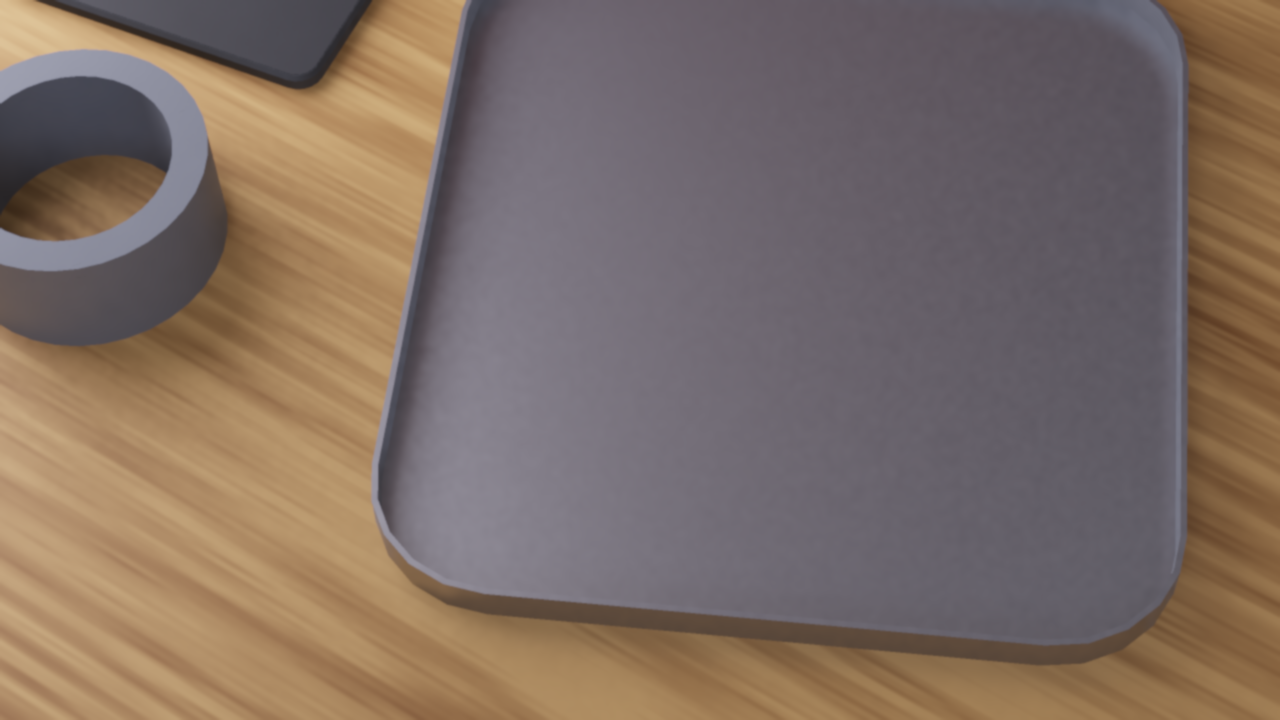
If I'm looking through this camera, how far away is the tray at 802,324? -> 97.6 centimetres
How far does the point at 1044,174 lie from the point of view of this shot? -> 101.1 centimetres
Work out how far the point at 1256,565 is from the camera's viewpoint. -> 92.0 centimetres
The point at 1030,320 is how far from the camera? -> 97.4 centimetres
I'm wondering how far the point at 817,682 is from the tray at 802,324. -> 14.4 centimetres
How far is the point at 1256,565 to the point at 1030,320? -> 12.3 centimetres
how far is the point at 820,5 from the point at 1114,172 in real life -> 13.8 centimetres
